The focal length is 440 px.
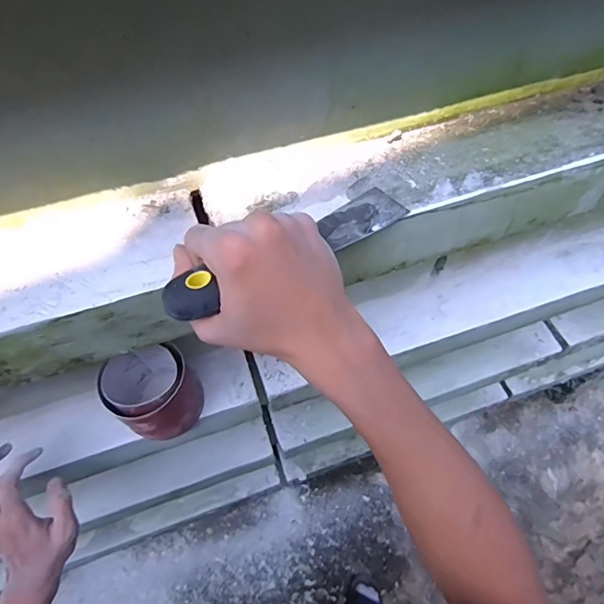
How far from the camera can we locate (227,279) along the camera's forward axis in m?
0.234

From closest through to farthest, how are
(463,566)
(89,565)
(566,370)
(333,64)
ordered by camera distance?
1. (463,566)
2. (333,64)
3. (566,370)
4. (89,565)

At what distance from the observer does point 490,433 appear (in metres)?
1.560

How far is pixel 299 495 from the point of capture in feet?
4.725

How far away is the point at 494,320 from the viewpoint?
0.616m

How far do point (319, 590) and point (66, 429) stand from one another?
3.730 ft

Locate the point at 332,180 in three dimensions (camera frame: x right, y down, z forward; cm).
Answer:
(2.5, -9.9, 35.9)

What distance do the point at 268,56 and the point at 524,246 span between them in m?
0.501

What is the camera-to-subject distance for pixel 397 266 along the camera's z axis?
1.305 ft

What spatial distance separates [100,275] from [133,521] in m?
0.858

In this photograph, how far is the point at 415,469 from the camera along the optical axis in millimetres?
288

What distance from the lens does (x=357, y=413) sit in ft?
0.904

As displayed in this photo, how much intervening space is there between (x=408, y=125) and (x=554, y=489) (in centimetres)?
153.9

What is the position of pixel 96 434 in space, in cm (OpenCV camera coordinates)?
(-25.0, 16.1, 52.6)

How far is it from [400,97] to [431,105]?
1.38 inches

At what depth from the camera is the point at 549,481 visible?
147.7 centimetres

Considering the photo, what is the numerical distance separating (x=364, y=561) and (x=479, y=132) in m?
1.387

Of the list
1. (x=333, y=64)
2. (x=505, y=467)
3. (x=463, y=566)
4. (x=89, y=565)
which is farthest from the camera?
(x=505, y=467)

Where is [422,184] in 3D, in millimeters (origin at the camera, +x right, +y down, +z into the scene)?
(97, -95, 354)

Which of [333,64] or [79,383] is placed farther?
[79,383]

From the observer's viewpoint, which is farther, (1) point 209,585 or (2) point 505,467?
(2) point 505,467

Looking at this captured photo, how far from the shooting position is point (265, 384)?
56.2cm

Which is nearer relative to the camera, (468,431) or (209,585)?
(209,585)
